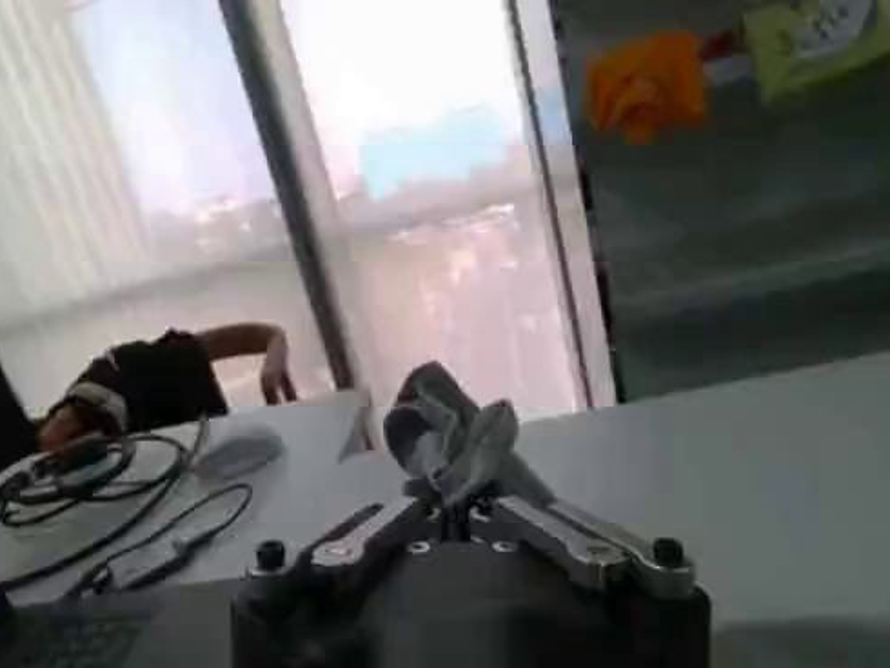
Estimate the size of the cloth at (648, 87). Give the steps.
Actual size ≈ 17.9 cm
Edge pixels: (590, 97), (703, 79)
Size in pixels = sqrt((703 - 590)^2 + (97 - 79)^2) = 114 px
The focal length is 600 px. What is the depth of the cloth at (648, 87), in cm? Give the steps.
Depth = focal length * actual size / size in pixels = 600 * 17.9 / 114 = 94.2 cm
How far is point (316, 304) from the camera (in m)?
1.801
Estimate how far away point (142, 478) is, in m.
0.713
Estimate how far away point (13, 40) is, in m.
1.731
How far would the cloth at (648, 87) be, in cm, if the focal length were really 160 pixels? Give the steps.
Depth = focal length * actual size / size in pixels = 160 * 17.9 / 114 = 25.1 cm
